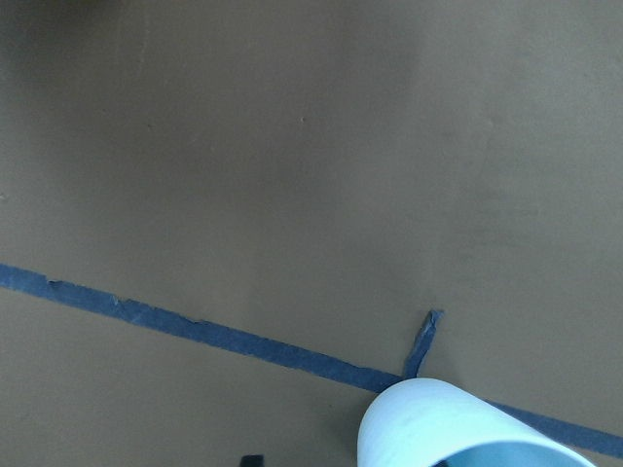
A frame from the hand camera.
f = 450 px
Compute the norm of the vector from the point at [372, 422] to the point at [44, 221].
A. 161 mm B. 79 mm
A
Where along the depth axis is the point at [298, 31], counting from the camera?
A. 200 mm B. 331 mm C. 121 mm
A
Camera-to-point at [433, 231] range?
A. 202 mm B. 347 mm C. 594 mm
A
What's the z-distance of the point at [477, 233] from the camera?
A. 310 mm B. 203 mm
B
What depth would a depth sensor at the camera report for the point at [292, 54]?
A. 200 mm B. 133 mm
A
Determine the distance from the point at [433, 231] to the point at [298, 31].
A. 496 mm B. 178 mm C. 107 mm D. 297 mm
C
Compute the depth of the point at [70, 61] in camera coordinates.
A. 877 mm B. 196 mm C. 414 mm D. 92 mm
B
